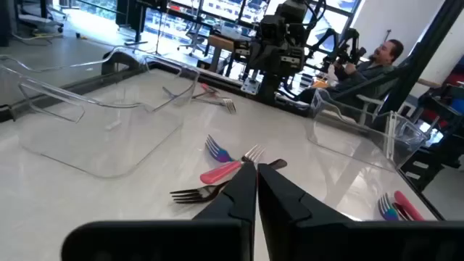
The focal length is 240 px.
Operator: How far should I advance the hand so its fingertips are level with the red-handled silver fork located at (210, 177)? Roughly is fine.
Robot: It's 0.18 m.
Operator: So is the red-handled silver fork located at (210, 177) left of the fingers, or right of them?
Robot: Should be left.
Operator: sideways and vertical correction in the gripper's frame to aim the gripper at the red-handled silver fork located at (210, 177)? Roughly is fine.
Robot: You'd move 0.04 m left and 0.11 m down.
